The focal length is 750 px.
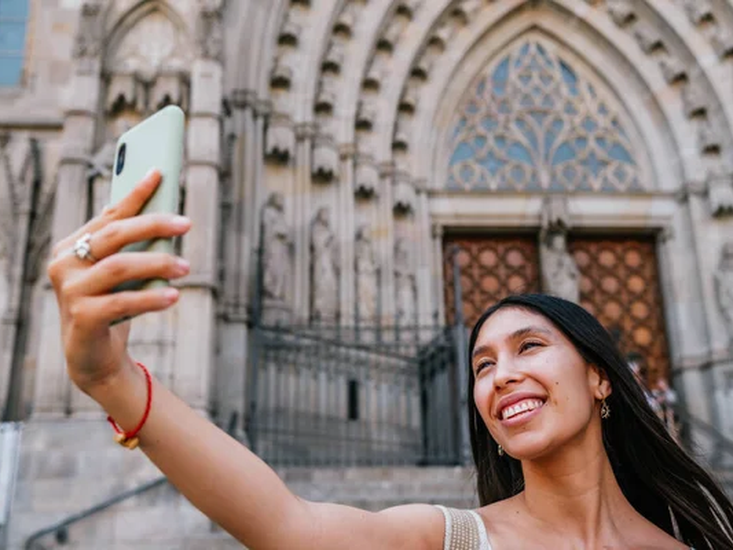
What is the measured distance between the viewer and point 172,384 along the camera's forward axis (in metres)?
6.72

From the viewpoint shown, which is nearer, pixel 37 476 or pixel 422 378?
pixel 37 476

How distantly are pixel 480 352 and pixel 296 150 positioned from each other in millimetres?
7947

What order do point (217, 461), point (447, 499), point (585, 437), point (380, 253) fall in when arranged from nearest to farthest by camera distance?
point (217, 461), point (585, 437), point (447, 499), point (380, 253)

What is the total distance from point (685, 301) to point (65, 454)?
8.07 m

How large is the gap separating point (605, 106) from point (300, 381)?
652cm

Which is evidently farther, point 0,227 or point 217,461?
point 0,227

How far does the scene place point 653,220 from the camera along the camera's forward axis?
10685mm

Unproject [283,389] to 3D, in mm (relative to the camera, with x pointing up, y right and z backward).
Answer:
(-1263, -907, -8311)

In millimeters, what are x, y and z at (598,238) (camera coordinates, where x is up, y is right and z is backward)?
(536, 3420, -11088)

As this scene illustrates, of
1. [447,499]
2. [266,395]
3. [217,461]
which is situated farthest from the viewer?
[266,395]

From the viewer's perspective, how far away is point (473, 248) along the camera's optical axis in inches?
430

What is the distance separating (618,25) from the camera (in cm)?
1144

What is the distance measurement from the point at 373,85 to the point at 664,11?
454 centimetres

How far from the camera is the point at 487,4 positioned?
11449 mm

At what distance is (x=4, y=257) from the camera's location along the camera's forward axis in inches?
342

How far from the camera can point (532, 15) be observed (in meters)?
11.7

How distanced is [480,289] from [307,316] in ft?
9.77

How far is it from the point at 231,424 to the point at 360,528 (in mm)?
6311

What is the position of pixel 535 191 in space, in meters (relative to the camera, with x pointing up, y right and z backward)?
(1.18, 2.40, -10.68)

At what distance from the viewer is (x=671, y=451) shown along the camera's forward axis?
1.75 m

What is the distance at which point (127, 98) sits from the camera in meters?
7.66

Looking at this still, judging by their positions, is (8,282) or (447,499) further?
(8,282)
